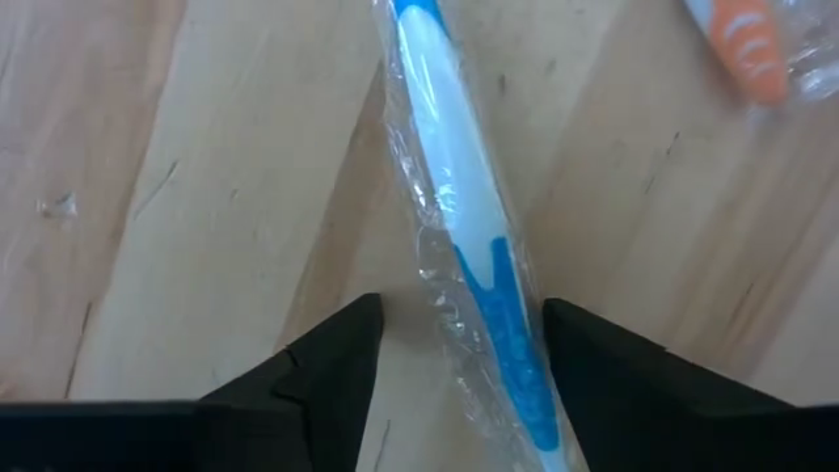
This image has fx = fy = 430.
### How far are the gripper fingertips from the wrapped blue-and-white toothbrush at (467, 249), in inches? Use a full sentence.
Measured at the fingertips, my distance to the wrapped blue-and-white toothbrush at (467, 249) is 1.1 inches.

